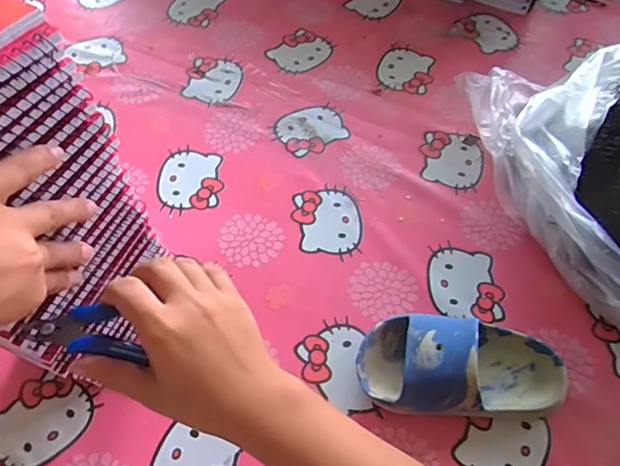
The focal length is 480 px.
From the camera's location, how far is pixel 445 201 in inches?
20.58

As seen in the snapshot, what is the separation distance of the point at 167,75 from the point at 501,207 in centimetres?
45.2

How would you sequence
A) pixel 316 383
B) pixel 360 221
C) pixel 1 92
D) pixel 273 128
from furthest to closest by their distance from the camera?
pixel 273 128
pixel 360 221
pixel 316 383
pixel 1 92

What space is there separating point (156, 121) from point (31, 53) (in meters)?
0.36

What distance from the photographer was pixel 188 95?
619 mm

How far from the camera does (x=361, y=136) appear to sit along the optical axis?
57.3cm

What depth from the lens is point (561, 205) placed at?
0.41 m

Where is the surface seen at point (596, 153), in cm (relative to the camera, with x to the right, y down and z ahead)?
(28.2, -7.9, 45.4)

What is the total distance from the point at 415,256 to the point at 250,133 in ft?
0.82

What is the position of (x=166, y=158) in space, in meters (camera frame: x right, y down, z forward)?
(-0.166, -0.087, 0.565)

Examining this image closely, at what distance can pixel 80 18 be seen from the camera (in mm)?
705

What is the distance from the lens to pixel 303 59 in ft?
2.12

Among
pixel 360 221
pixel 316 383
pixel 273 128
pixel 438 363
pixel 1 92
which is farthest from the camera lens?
pixel 273 128

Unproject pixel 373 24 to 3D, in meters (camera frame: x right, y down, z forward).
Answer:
(0.092, -0.299, 0.680)

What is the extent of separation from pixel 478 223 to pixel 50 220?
0.40 metres

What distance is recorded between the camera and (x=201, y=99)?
24.16 inches

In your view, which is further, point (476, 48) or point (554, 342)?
point (476, 48)

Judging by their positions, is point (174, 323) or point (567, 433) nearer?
point (174, 323)

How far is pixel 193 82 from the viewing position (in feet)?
2.06

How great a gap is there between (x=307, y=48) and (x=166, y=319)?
0.48m

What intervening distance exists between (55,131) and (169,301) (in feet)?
0.40

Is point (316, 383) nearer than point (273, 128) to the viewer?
Yes

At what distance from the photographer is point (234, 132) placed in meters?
0.58
